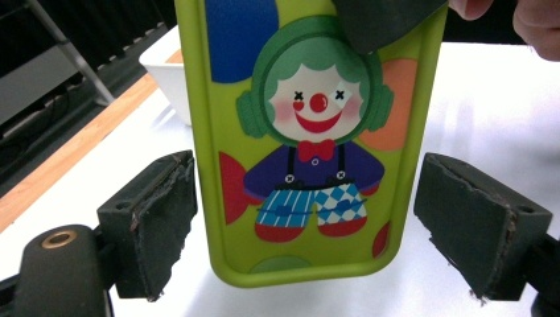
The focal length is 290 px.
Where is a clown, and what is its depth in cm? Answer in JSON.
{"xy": [317, 99], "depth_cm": 8.0}
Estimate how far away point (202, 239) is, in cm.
25.1
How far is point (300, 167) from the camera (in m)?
0.087
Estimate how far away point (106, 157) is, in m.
0.355
